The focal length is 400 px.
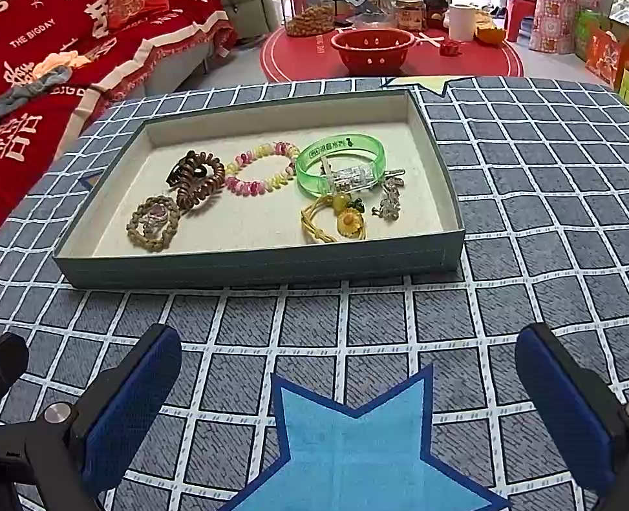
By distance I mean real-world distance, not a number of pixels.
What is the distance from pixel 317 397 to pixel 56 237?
29.7 cm

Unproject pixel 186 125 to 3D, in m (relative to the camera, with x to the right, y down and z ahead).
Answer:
(-0.140, -0.137, 0.396)

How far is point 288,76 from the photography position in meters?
0.83

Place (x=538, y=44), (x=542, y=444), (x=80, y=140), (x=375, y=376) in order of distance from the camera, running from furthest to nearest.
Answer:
(x=538, y=44), (x=80, y=140), (x=375, y=376), (x=542, y=444)

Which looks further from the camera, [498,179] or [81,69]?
[81,69]

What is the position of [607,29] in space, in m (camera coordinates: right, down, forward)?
(1.704, -1.289, 1.568)

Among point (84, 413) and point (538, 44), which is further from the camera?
point (538, 44)

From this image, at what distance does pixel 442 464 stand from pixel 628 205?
0.865ft

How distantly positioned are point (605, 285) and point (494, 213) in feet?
0.33

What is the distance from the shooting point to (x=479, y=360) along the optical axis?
0.20 m

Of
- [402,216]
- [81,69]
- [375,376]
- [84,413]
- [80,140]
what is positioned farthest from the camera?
[81,69]

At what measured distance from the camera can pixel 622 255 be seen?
0.23 m

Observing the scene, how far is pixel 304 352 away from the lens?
221mm

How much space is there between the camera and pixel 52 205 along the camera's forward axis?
1.217 ft

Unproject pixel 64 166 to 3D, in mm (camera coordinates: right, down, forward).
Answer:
(-319, -102, 424)

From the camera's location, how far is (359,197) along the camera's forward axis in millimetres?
303

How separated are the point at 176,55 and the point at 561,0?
7.293ft

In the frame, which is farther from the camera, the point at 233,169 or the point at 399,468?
the point at 233,169

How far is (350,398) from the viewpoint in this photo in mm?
198

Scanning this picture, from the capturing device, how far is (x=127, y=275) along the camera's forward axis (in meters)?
0.26

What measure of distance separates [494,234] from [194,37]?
189.7cm

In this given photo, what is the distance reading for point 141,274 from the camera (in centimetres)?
25.5

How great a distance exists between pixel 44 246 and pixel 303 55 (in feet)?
2.68
